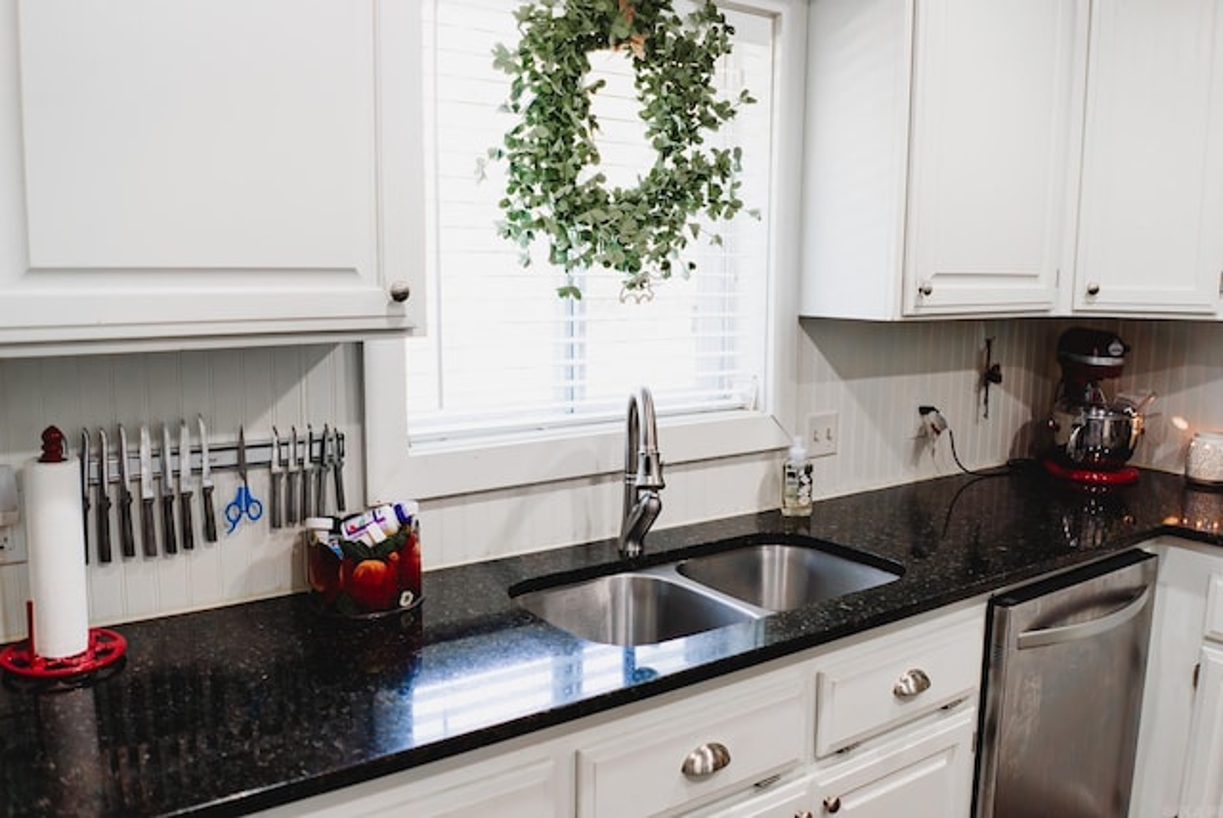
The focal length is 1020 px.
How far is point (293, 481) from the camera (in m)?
1.688
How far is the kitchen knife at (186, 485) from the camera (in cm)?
157.2
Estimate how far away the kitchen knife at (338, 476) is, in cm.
171.3
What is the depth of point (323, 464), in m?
1.706
